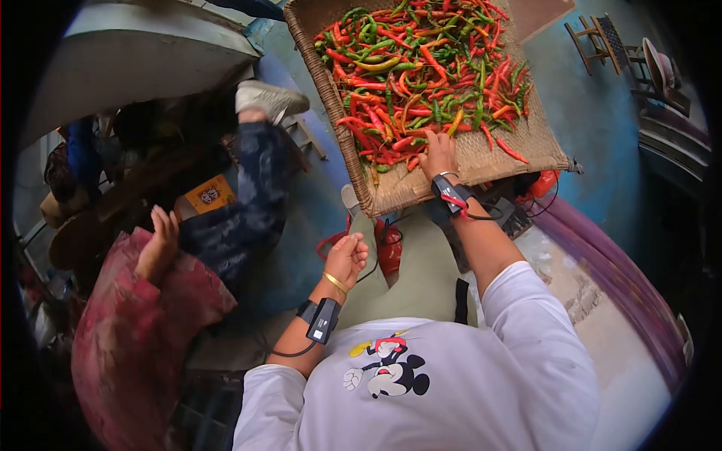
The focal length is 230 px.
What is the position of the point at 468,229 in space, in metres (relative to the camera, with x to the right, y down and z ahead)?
(0.155, 0.015, 0.328)

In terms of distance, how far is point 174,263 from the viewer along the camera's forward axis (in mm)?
309

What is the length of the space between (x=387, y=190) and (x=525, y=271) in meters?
0.378

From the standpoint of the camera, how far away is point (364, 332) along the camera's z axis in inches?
15.32

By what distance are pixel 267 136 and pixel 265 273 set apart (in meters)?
0.916

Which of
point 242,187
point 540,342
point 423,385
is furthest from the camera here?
point 242,187

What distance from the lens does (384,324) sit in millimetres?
391

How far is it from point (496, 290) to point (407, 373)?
149 millimetres

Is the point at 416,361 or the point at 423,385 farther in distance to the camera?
the point at 416,361

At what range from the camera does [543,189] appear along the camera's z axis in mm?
831

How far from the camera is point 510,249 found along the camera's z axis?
0.279 meters

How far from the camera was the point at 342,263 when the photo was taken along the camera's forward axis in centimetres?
39.7

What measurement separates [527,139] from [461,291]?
0.466 meters

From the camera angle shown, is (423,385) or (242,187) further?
(242,187)

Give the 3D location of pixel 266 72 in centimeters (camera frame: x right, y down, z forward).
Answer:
(-42.9, -63.2, 78.0)

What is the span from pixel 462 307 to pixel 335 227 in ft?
2.570

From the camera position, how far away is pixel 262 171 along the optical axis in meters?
0.524

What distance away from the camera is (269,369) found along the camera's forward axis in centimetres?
26.9

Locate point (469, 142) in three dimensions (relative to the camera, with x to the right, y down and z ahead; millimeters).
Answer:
(280, -208, 557)

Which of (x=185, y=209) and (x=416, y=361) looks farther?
(x=185, y=209)

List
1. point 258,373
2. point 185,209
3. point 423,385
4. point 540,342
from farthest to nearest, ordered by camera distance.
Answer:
point 185,209, point 258,373, point 423,385, point 540,342

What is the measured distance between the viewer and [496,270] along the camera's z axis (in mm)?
285

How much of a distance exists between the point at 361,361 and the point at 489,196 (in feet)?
2.190
